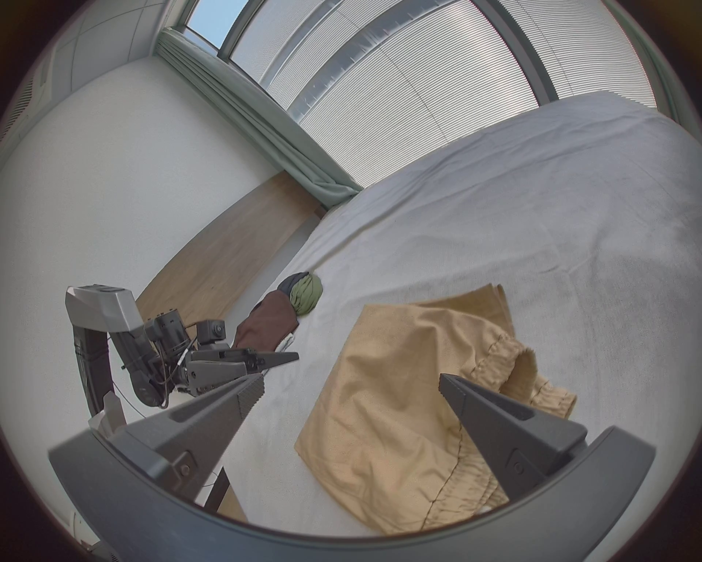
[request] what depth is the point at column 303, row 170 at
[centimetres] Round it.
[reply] Close to 115 cm.
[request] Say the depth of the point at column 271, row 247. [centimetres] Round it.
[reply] Maybe 108 cm.
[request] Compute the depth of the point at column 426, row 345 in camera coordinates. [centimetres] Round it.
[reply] Somewhere near 19 cm.
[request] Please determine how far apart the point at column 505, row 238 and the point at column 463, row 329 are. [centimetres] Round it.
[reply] I'd say 17 cm.
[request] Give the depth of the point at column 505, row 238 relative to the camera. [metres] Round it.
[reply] It's about 0.22 m away.
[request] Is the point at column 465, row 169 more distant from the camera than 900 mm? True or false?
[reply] False
